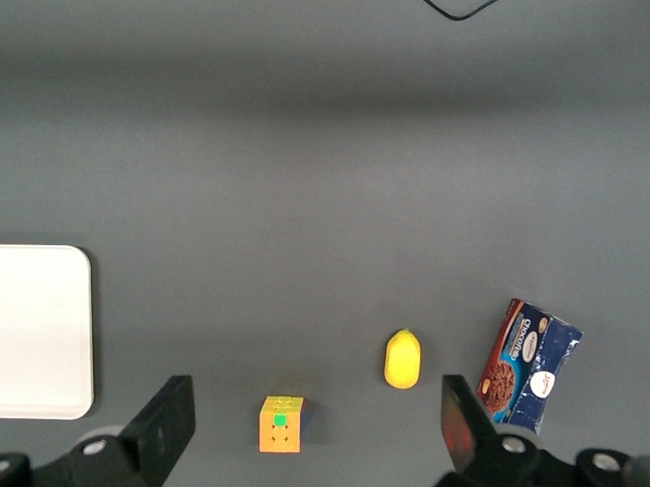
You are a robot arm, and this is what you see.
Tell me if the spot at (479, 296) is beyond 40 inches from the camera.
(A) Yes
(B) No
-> (B) No
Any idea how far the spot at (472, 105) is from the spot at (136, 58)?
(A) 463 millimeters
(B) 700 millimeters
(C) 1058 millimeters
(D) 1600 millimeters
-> (A) 463 millimeters
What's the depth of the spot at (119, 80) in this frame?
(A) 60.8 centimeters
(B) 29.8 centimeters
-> (A) 60.8 centimeters
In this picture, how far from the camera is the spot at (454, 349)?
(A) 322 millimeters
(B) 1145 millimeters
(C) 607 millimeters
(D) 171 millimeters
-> (C) 607 millimeters
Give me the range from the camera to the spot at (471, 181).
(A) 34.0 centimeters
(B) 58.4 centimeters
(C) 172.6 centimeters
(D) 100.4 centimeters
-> (B) 58.4 centimeters
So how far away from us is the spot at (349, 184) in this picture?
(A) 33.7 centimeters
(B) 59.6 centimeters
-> (B) 59.6 centimeters
